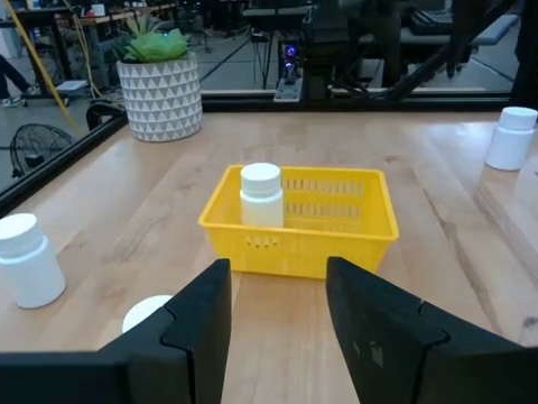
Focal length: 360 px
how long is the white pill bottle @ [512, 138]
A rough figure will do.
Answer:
8 cm
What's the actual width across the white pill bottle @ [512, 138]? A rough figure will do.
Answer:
4 cm
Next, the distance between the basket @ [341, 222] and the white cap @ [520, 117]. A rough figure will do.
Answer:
27 cm
